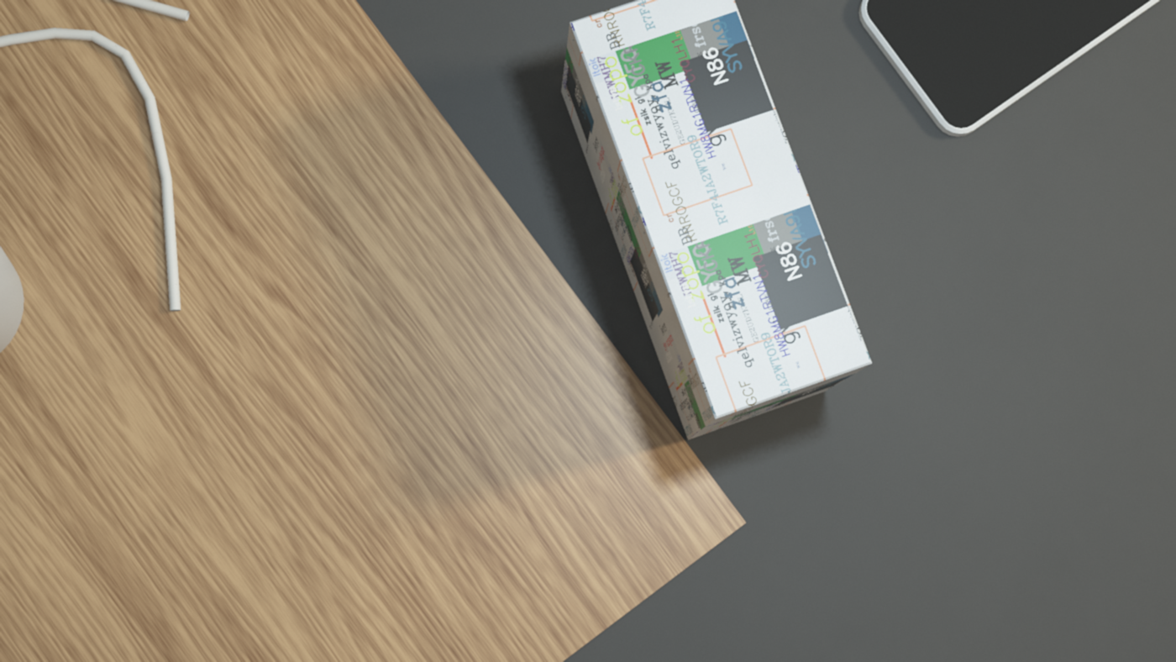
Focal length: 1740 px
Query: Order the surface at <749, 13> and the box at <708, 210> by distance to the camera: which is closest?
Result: the box at <708, 210>
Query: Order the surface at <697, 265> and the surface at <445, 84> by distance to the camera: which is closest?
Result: the surface at <697, 265>
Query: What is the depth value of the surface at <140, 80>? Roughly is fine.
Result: 30 inches
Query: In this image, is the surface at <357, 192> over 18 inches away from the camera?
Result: yes
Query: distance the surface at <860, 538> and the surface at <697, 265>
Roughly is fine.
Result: 6 inches
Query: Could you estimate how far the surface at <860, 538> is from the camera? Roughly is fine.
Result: 30 inches
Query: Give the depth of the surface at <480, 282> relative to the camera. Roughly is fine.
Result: 30 inches
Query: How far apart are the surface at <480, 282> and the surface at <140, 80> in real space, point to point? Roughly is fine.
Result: 7 inches
